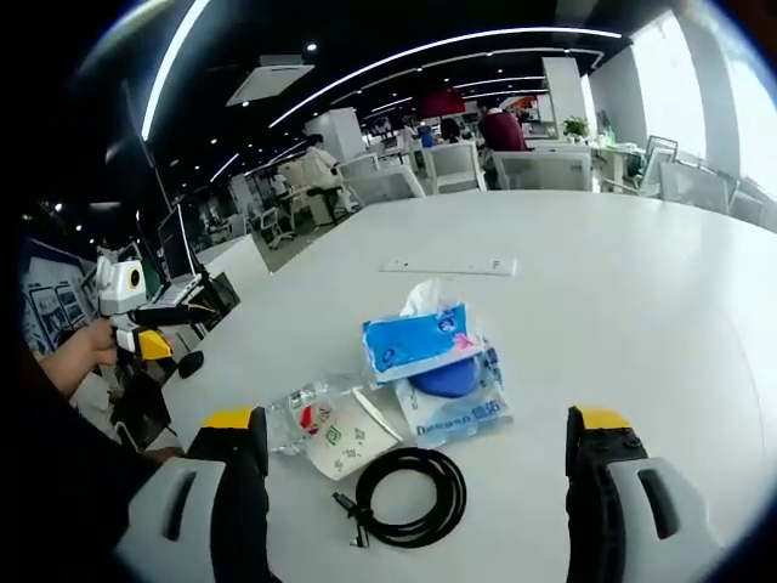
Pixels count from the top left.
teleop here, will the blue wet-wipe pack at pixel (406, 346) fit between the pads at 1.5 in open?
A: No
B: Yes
A
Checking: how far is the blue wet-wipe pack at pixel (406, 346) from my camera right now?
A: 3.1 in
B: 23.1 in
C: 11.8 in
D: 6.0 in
C
